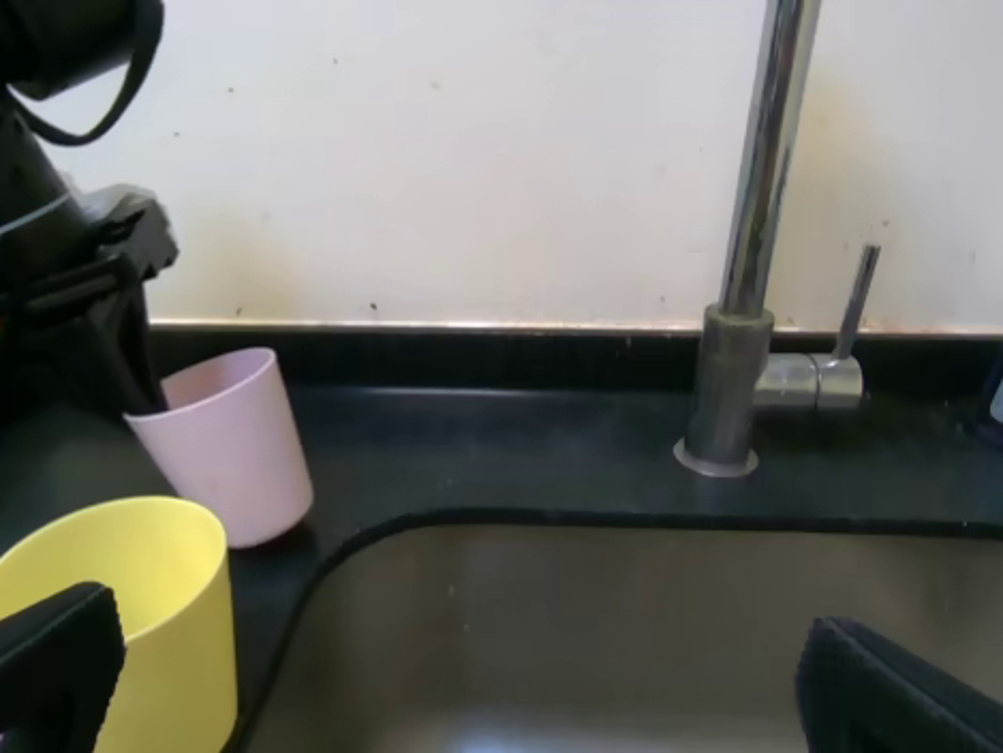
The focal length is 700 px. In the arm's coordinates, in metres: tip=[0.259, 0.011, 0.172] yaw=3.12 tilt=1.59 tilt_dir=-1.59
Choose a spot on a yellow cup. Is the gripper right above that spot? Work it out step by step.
Yellow cup: at (142, 544)
Spot straight below the gripper: below the image
Gap right in the image ≈ -0.131 m
Gap up in the image ≈ 0.141 m
Image right, in the arm's axes = (cos(yaw), sin(yaw)) = (cos(3.12), sin(3.12)) = (-1.000, 0.022)
Image up, in the arm's axes = (-sin(yaw), cos(yaw)) = (-0.022, -1.000)
Move = gap right × image right + gap up × image up = -0.131 × (-1.000, 0.022) + 0.141 × (-0.022, -1.000) = (0.128, -0.144) m
New position = tip + move = (0.259, 0.011) + (0.128, -0.144) = (0.387, -0.133) m
Length of the move = √(0.128² + (-0.144)²) = 0.193 m
Lined up (within 0.02 m)? 0.193 ≥ 0.02, so no
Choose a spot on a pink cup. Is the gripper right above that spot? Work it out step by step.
Pink cup: at (221, 441)
Spot straight below the gripper: below the image
Gap right in the image ≈ -0.113 m
Gap up in the image ≈ 0.192 m
Image right, in the arm's axes = (cos(yaw), sin(yaw)) = (cos(3.12), sin(3.12)) = (-1.000, 0.022)
Image up, in the arm's axes = (-sin(yaw), cos(yaw)) = (-0.022, -1.000)
Move = gap right × image right + gap up × image up = -0.113 × (-1.000, 0.022) + 0.192 × (-0.022, -1.000) = (0.109, -0.194) m
New position = tip + move = (0.259, 0.011) + (0.109, -0.194) = (0.368, -0.183) m
Length of the move = √(0.109² + (-0.194)²) = 0.223 m
Lined up (within 0.02 m)? 0.223 ≥ 0.02, so no
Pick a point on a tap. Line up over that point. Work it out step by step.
Tap: at (749, 377)
Spot straight below the gripper: below the image
Gap right in the image ≈ 0.149 m
Gap up in the image ≈ 0.277 m
Image right, in the arm's axes = (cos(yaw), sin(yaw)) = (cos(3.12), sin(3.12)) = (-1.000, 0.022)
Image up, in the arm's axes = (-sin(yaw), cos(yaw)) = (-0.022, -1.000)
Move = gap right × image right + gap up × image up = 0.149 × (-1.000, 0.022) + 0.277 × (-0.022, -1.000) = (-0.155, -0.274) m
New position = tip + move = (0.259, 0.011) + (-0.155, -0.274) = (0.104, -0.263) m
Length of the move = √((-0.155)² + (-0.274)²) = 0.315 m
Lined up already (within 0.02 m)? 0.315 ≥ 0.02, so no
